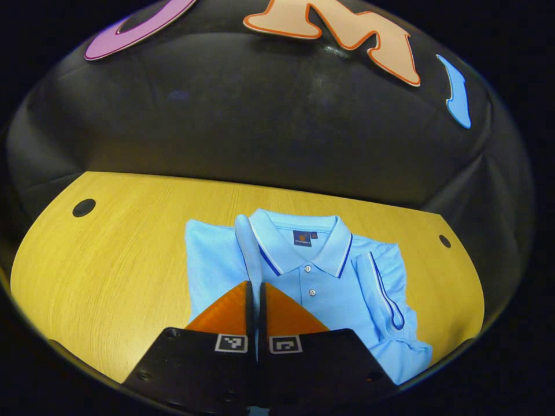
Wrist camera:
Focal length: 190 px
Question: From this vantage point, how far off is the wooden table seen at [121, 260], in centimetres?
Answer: 15 centimetres.

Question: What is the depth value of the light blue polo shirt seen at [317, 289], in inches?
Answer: 7 inches.

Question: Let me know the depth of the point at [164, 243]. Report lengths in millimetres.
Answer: 192 millimetres.

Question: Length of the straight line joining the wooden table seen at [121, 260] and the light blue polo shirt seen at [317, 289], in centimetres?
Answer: 24 centimetres.

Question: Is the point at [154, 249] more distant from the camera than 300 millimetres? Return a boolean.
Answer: False

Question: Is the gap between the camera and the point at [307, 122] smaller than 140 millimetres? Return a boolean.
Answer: False

